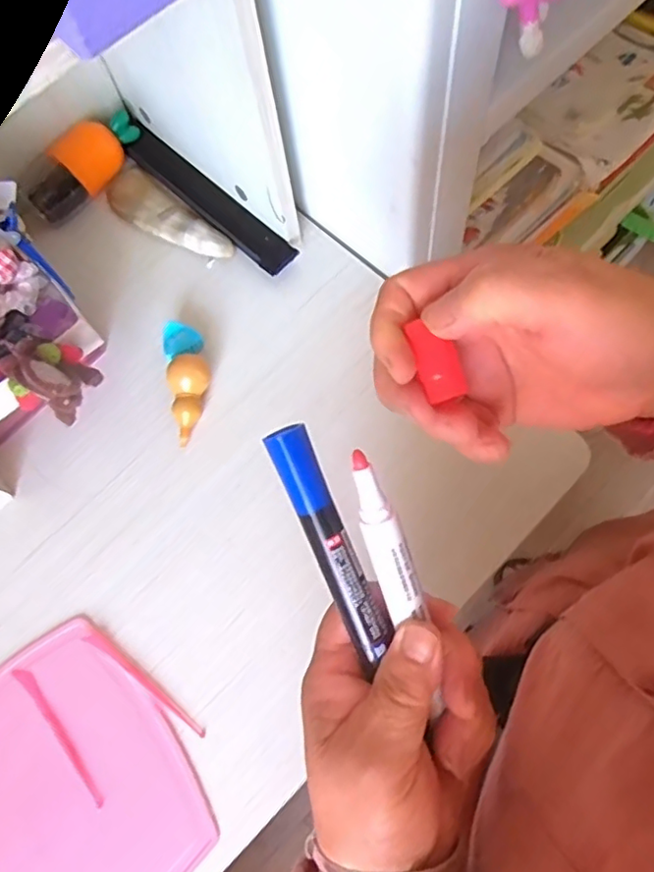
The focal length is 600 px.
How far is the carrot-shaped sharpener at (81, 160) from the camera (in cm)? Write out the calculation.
Endpoints: (28, 204), (129, 121)
Physical span: about 11.2 cm
Apparent span = sqrt((129 - 28)^2 + (204 - 121)^2) = 131 px
Depth = focal length * physical span / apparent span = 600 * 11.2 / 131 = 51.3 cm
